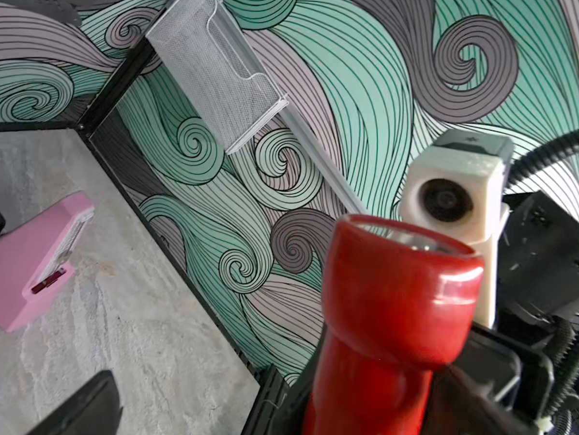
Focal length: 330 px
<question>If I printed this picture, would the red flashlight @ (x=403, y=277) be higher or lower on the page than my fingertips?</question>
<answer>higher</answer>
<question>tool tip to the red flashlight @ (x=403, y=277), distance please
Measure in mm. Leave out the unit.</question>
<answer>46</answer>
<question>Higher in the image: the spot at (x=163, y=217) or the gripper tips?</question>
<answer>the spot at (x=163, y=217)</answer>
